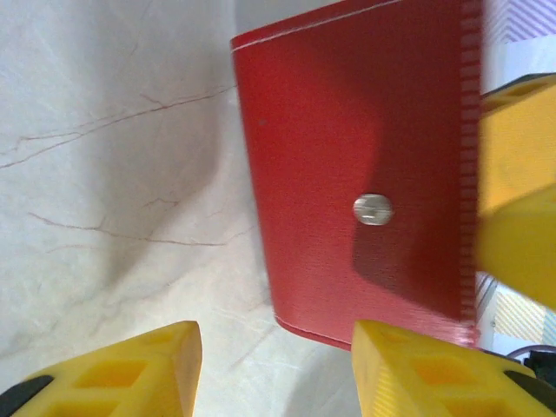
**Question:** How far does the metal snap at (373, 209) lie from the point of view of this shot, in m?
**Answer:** Roughly 0.085 m.

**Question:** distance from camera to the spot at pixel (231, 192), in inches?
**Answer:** The camera is 4.9 in from the spot at pixel (231, 192).

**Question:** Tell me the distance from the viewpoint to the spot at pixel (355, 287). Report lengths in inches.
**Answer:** About 3.8 in from the camera.

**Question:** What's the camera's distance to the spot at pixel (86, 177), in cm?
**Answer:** The spot at pixel (86, 177) sits about 8.7 cm away.

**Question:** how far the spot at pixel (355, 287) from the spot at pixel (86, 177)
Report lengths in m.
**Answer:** approx 0.078 m

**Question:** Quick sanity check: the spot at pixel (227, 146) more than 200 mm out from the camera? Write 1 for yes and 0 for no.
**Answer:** 0

